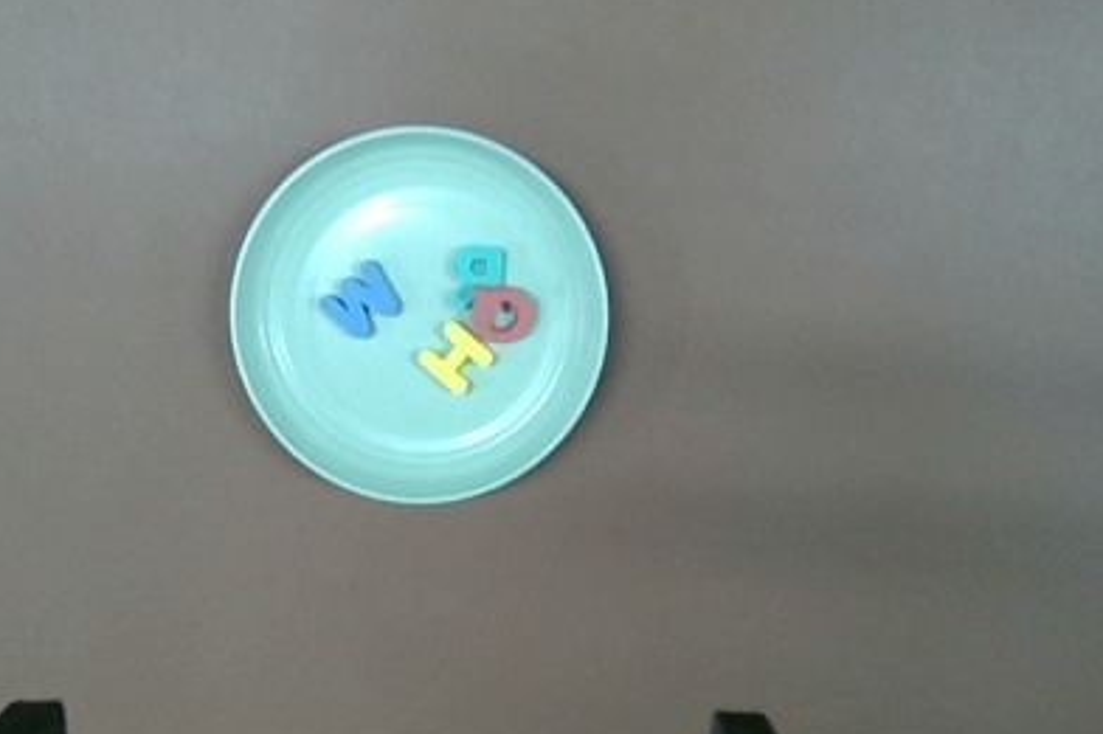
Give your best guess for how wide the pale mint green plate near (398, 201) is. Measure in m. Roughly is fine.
0.20 meters
